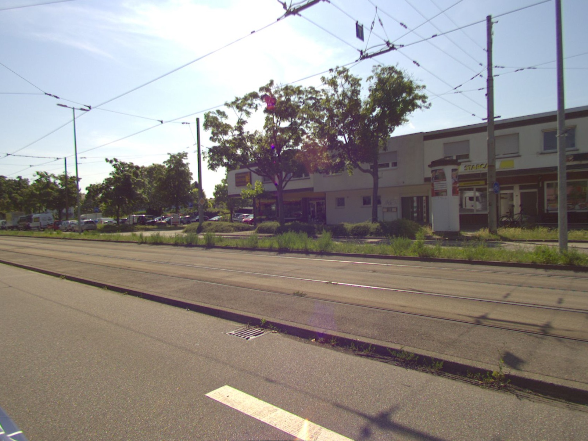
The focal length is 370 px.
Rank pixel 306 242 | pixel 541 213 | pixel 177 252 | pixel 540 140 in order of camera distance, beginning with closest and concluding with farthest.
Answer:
pixel 306 242
pixel 177 252
pixel 540 140
pixel 541 213

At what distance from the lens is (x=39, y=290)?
811 cm

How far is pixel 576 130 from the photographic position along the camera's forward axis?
73.9ft

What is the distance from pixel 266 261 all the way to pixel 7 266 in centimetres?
989

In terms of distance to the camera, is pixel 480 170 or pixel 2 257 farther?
pixel 480 170

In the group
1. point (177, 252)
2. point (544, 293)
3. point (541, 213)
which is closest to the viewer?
point (544, 293)

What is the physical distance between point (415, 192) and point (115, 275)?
2555 centimetres

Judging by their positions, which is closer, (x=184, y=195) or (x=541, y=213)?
(x=541, y=213)

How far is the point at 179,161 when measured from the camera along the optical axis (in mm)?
46647

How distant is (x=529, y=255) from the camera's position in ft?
31.1

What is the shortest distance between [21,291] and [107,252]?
9.05m

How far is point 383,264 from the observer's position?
10105 mm

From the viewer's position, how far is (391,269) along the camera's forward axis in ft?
31.2

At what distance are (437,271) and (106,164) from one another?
47633mm

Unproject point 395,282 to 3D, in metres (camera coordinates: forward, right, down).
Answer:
(7.72, 2.09, 1.24)

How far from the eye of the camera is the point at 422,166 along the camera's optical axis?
2785cm

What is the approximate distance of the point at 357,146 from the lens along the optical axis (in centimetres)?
2188

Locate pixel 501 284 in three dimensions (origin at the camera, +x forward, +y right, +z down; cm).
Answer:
(722, 395, 119)

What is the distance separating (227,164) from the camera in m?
29.6

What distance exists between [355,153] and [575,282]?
52.7ft

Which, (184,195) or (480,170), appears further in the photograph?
(184,195)

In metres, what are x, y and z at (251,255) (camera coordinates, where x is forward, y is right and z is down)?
(13.88, -1.61, 1.28)

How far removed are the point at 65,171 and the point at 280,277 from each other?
194ft
